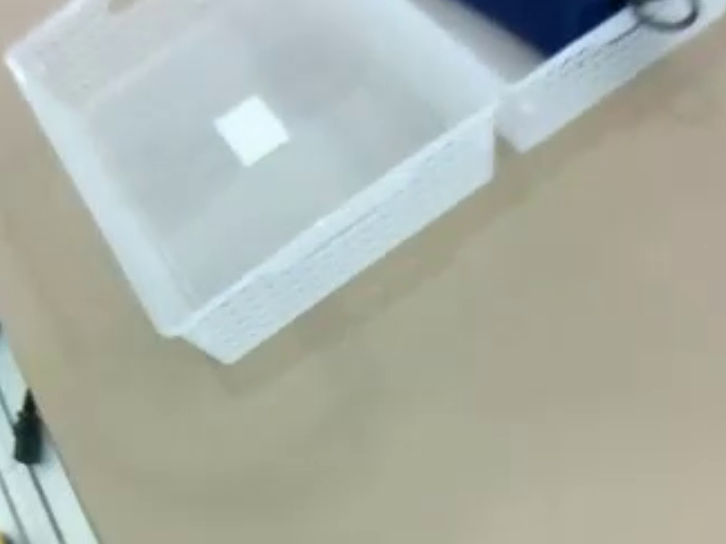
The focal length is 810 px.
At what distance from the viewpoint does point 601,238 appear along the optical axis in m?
0.44

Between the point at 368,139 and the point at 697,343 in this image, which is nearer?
the point at 697,343

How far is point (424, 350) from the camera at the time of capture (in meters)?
0.44

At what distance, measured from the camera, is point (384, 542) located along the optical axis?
1.292ft

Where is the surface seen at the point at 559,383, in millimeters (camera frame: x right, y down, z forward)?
(102, 56, 411)

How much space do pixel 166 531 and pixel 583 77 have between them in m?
0.35

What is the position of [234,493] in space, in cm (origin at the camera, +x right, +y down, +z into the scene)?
(-6.9, 12.0, 42.5)

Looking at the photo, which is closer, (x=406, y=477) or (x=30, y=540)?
(x=406, y=477)

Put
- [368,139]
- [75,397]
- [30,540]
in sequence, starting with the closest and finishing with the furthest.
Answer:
[75,397], [368,139], [30,540]

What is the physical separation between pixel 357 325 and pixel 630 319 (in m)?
0.15

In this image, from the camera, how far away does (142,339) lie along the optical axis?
48.4 cm

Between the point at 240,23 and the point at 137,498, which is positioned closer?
the point at 137,498

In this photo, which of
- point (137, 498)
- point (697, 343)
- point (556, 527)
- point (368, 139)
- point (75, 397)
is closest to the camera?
point (556, 527)

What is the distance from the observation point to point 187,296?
0.49 meters

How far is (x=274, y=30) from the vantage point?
578 mm

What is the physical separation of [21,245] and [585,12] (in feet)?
1.34

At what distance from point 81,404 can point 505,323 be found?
10.12 inches

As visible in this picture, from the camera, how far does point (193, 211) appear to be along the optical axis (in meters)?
0.52

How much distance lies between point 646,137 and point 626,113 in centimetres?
2.1

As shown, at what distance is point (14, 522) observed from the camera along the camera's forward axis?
60.1 cm

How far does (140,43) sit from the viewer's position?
0.58m

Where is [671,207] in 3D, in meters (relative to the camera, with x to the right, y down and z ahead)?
(0.176, -0.040, 0.443)

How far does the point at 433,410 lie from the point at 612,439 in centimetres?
9.5
